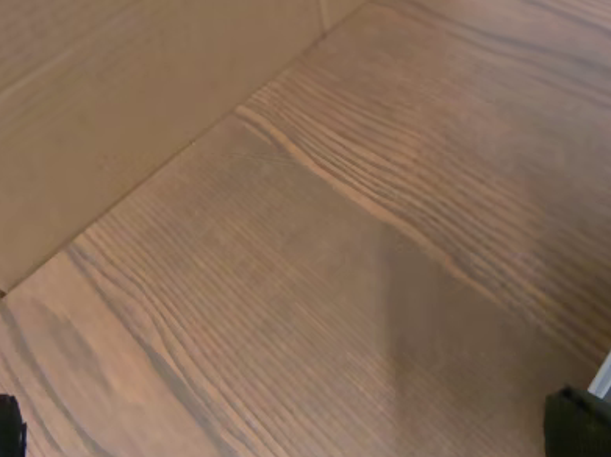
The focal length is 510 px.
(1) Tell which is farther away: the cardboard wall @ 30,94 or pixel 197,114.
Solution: Pixel 197,114
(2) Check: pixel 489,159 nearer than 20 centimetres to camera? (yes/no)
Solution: No
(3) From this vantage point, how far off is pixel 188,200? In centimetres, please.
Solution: 43.5 centimetres
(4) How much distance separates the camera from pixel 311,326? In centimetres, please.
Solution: 35.3 centimetres
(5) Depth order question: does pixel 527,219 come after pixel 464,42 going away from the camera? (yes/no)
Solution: No
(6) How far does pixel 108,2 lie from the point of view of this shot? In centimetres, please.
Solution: 34.7 centimetres
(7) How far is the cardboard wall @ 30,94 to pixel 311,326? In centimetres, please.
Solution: 24.9 centimetres
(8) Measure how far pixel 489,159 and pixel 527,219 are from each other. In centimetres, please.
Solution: 6.0 centimetres
